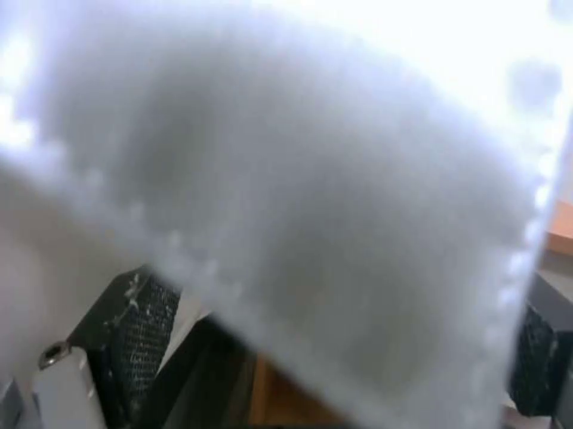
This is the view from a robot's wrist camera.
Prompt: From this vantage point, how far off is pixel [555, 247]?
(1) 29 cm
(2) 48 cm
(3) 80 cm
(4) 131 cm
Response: (1) 29 cm

